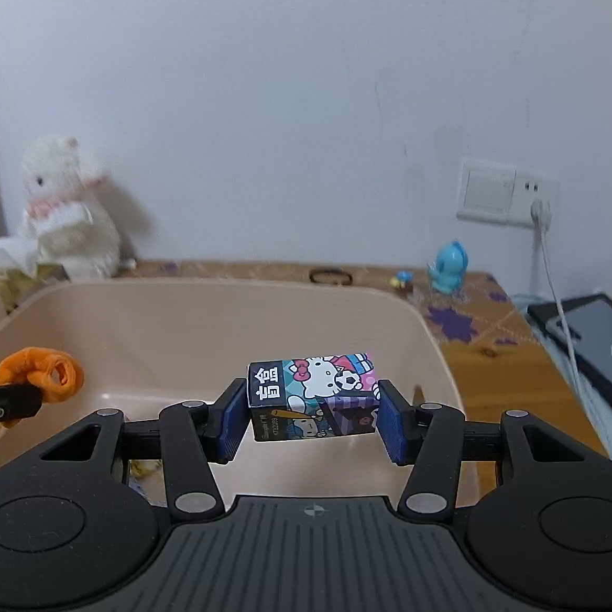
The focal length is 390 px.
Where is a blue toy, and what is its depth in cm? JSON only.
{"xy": [447, 266], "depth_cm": 50.9}
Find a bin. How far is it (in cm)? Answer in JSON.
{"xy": [222, 308], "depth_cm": 28.1}
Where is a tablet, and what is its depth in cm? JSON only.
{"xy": [598, 338], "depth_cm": 48.8}
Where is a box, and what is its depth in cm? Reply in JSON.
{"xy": [313, 400], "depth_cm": 12.1}
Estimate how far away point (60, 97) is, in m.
0.446
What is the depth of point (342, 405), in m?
0.121
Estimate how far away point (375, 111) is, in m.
0.481
